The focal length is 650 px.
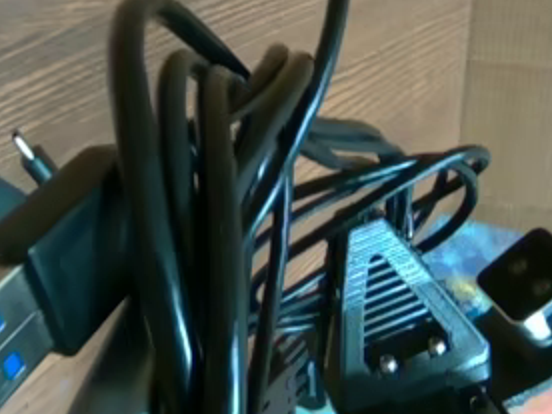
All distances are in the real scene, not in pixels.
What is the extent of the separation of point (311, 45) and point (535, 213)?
49.2 cm

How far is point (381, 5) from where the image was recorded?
0.58 m

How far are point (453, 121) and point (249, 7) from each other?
18.52 inches

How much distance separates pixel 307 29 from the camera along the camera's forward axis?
484mm

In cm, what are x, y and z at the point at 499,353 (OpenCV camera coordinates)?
(9.7, 6.4, 29.1)

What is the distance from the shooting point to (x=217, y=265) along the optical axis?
8.2 centimetres

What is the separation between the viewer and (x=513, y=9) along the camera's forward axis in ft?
2.53

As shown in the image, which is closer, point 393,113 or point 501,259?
point 501,259

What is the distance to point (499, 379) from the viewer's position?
0.28m

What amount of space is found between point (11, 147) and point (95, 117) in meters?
0.05

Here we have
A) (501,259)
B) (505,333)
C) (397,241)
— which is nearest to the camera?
(397,241)

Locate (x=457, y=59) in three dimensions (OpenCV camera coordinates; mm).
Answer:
(210, -173, 788)

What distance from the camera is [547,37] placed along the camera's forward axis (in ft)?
2.52

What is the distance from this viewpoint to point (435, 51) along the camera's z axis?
0.72m

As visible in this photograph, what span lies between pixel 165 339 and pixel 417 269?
19.0 centimetres

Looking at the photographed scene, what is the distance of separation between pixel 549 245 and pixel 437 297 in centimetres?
8.3

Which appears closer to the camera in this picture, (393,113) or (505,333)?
(505,333)

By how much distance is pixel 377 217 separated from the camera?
24.9 centimetres

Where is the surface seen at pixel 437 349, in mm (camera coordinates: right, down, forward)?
(63, 57, 262)

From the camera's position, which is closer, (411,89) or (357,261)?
(357,261)

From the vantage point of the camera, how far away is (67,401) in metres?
0.35

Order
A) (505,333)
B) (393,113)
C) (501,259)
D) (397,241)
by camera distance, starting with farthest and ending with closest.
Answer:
(393,113) → (501,259) → (505,333) → (397,241)

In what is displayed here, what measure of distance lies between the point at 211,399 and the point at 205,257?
0.059 ft
